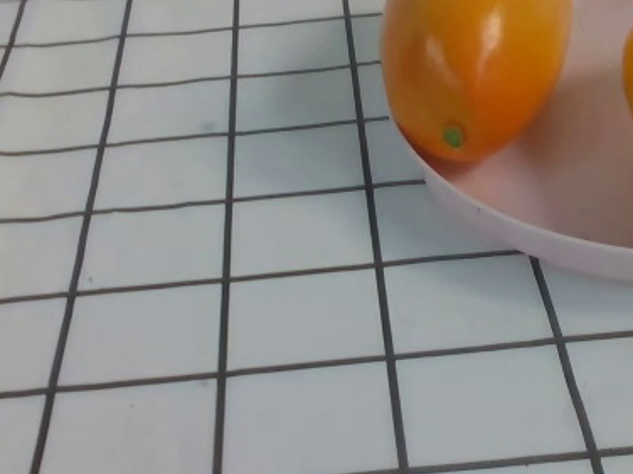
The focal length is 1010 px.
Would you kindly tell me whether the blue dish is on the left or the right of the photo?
It's on the right, but it's pink, not blue.
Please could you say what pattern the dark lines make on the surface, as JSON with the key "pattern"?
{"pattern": "grid"}
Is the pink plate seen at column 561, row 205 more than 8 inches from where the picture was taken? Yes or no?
Yes
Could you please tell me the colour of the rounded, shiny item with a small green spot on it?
It is orange.
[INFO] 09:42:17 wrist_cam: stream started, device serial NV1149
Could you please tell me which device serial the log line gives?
The device serial is NV1149.
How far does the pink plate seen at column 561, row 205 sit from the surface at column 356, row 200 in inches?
Approximately 2.7 inches
